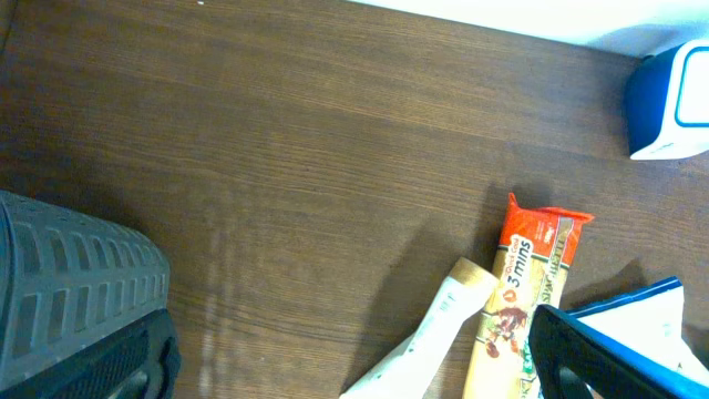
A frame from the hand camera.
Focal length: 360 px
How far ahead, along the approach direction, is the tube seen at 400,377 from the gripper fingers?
around 7.3 inches
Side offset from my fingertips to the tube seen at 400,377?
right 1.9 inches
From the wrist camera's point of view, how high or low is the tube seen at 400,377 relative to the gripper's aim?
down 10.3 inches
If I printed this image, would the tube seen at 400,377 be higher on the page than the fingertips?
no
